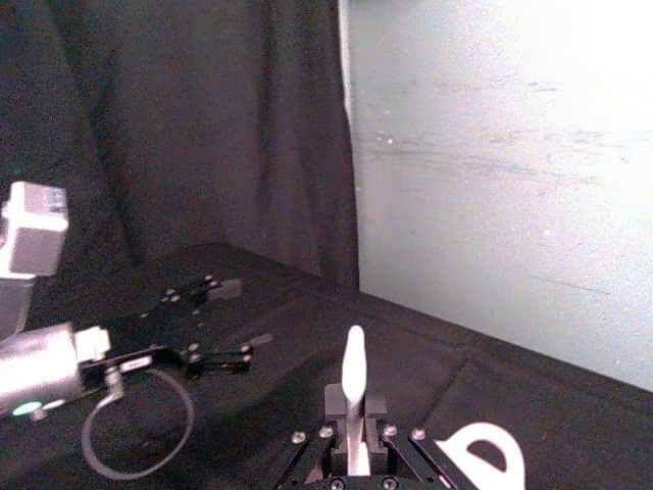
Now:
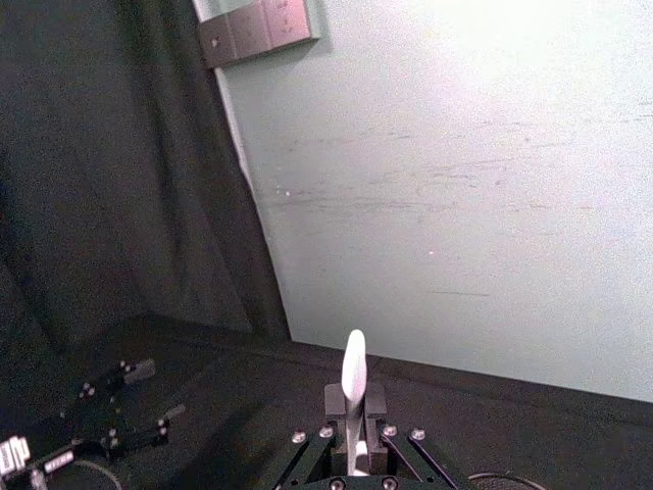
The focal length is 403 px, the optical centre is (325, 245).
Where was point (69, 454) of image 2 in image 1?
[147, 359]
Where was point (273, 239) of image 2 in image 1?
[364, 190]
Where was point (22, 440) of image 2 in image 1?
[104, 332]
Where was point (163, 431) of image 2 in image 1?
[247, 358]
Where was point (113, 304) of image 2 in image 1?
[194, 225]
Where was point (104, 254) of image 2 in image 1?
[194, 172]
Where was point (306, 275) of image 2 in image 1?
[391, 234]
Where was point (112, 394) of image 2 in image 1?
[195, 306]
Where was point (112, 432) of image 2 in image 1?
[194, 346]
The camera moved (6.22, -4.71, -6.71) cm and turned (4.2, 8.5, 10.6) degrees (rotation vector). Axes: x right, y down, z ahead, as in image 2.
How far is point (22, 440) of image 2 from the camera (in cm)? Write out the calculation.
Same point in image 1: (104, 332)
Lens distortion: small
Corrected for the turn = (104, 332) rotated by (-4.2, -8.5, -10.6) degrees = (38, 424)
Parallax in x = 38 − 22 = 16 px
Pixels from centre = 38 − 325 = -287 px
Depth = (focal length × move right − pixels from centre × move ahead) ÷ parallax = (403 × 6.22 − (-287) × (-6.71)) ÷ 16 = (2506.66 − 1925.77) ÷ 16 = 580.89 ÷ 16 = 36.3 cm
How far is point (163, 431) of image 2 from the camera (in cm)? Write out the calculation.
Same point in image 1: (247, 358)
Lens distortion: small
Corrected for the turn = (247, 358) rotated by (-4.2, -8.5, -10.6) degrees = (207, 415)
Parallax in x = 207 − 163 = 44 px
Pixels from centre = 207 − 325 = -118 px
Depth = (focal length × move right − pixels from centre × move ahead) ÷ parallax = (403 × 6.22 − (-118) × (-6.71)) ÷ 44 = (2506.66 − 791.78) ÷ 44 = 1714.88 ÷ 44 = 39.0 cm
